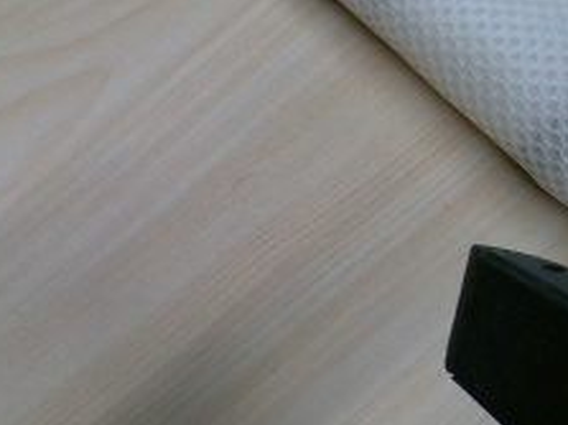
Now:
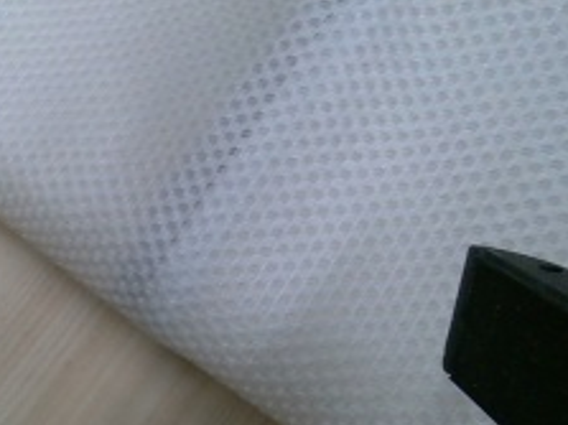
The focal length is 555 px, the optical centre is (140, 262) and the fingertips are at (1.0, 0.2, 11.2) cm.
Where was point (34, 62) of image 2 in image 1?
out of view
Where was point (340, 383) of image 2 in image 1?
out of view
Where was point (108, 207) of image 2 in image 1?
[540, 63]
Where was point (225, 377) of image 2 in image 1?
out of view
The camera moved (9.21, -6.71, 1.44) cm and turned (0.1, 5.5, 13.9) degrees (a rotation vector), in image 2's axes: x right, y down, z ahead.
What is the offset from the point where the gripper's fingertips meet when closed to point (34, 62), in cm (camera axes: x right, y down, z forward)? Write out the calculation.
Same point in image 1: out of view, so can't triangulate
Depth by eye ≈ 16.9 cm
Right of the camera = (x - centre x) · depth / focal length = (34 - 140) · 16.9 / 555 = -3.2 cm
Down from the camera = (y - centre y) · depth / focal length = (62 - 262) · 16.9 / 555 = -6.1 cm
Offset = (right, down, depth) - fingertips = (-3.2, -6.1, 16.9) - (1.0, 0.2, 11.2) = (-4.2, -6.3, 5.7) cm
Would the fingertips close on that exact spot? no
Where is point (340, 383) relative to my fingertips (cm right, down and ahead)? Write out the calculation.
Same point in image 1: out of view, so can't triangulate
Depth by eye ≈ 14.3 cm
Right of the camera = (x - centre x) · depth / focal length = (340 - 140) · 14.3 / 555 = 5.2 cm
Down from the camera = (y - centre y) · depth / focal length = (383 - 262) · 14.3 / 555 = 3.1 cm
Offset = (right, down, depth) - fingertips = (5.2, 3.1, 14.3) - (1.0, 0.2, 11.2) = (4.2, 2.9, 3.1) cm
Would the fingertips close on that exact spot? no
